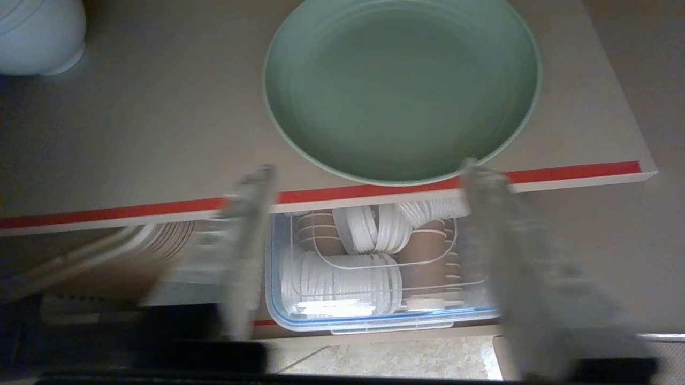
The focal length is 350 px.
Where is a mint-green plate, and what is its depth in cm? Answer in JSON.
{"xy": [402, 88], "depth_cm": 29.0}
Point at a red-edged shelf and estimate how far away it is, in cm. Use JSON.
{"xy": [160, 205], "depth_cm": 26.2}
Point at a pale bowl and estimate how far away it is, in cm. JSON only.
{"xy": [39, 32], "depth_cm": 28.2}
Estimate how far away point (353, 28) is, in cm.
31.4
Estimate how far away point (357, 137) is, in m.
0.27
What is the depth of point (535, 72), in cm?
24.1
